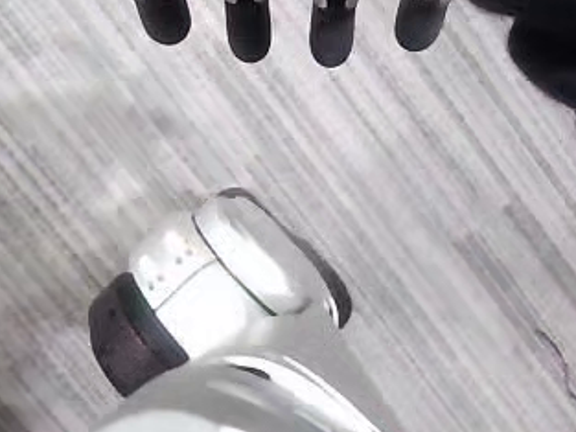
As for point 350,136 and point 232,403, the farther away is point 350,136.
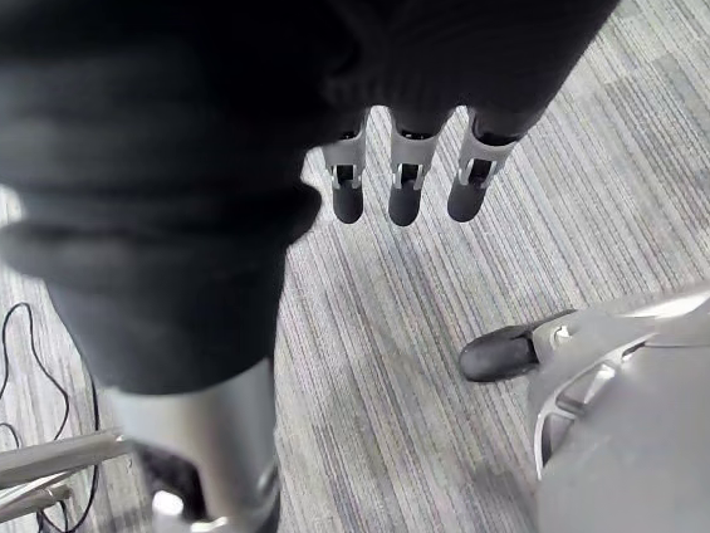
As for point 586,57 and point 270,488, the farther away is point 586,57.
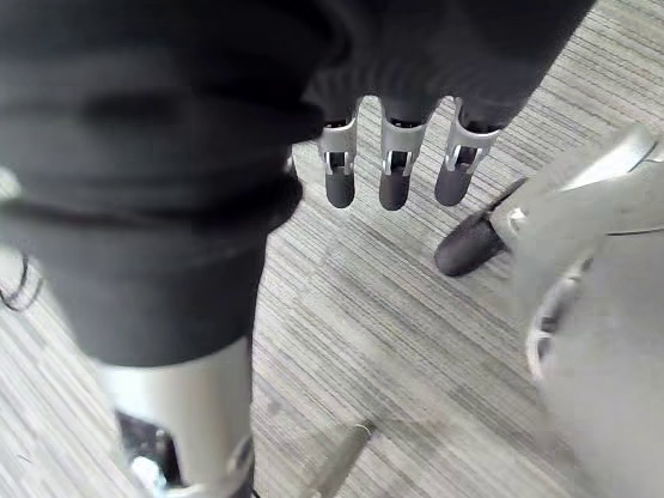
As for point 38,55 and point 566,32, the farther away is point 566,32.
